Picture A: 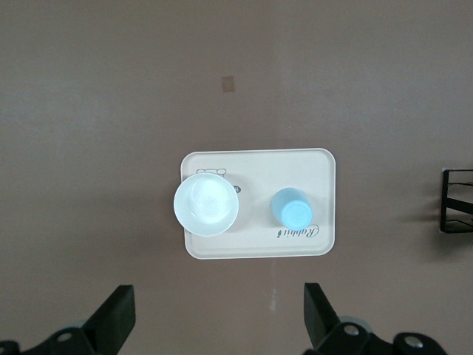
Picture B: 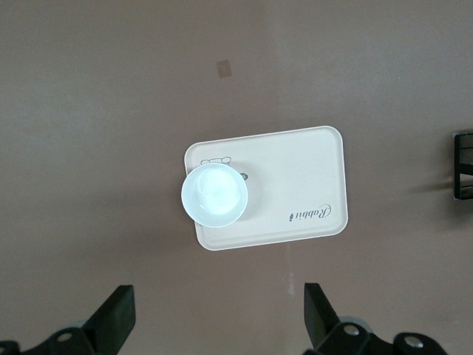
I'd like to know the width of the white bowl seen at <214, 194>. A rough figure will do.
Edge to edge, the white bowl seen at <214, 194> spans 5 in.
